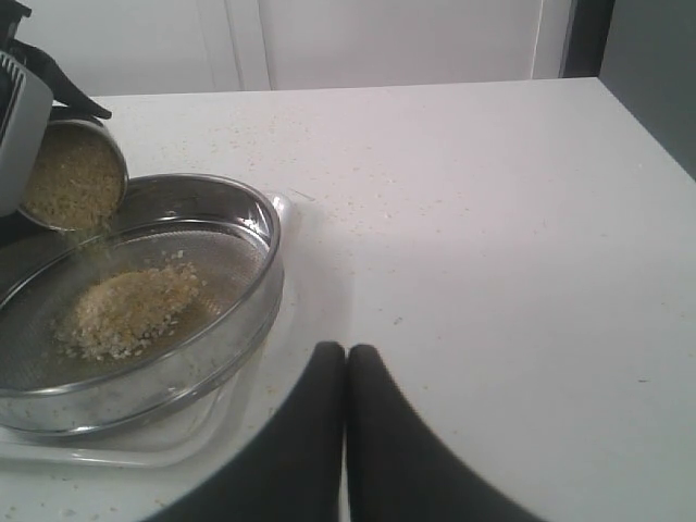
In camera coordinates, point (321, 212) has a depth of 47.9 centimeters.
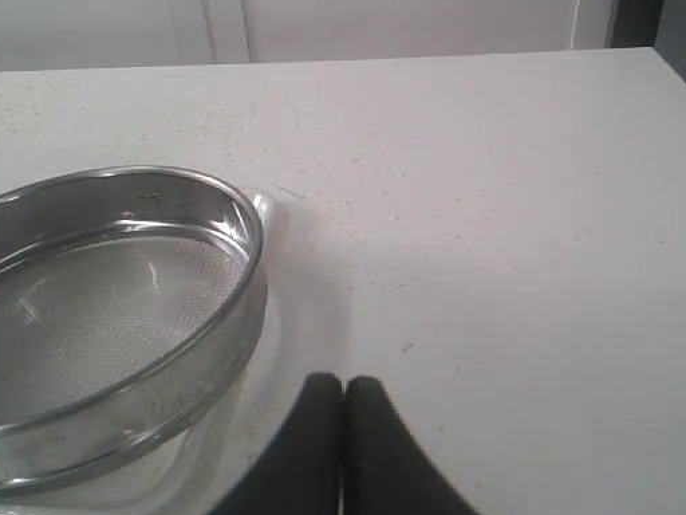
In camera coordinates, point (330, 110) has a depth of 61.2 centimeters.
